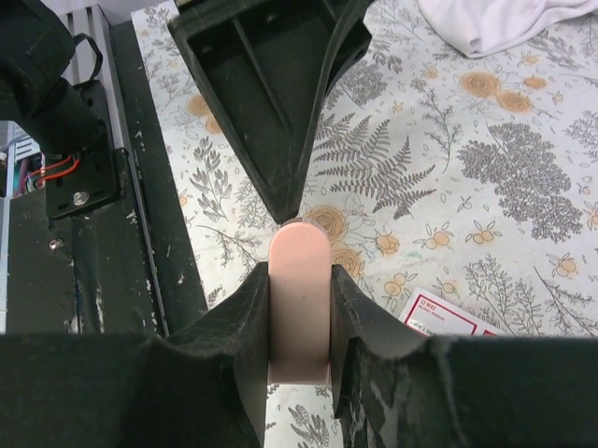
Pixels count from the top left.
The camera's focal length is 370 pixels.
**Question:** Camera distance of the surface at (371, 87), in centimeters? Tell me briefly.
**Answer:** From where the picture was taken, the surface at (371, 87) is about 40.2 cm away.

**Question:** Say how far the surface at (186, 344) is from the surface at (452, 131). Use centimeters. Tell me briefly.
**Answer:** The distance from the surface at (186, 344) to the surface at (452, 131) is 35.4 cm.

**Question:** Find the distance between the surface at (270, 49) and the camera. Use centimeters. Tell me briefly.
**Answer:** In this image, the depth of the surface at (270, 49) is roughly 15.6 cm.

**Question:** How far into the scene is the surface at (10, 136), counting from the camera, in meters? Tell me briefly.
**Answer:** Relative to the camera, the surface at (10, 136) sits at a depth of 0.423 m.

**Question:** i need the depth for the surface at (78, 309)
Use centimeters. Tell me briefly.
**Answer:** Measured from the camera, the surface at (78, 309) is 30.0 cm away.

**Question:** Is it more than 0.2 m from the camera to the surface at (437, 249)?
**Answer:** yes

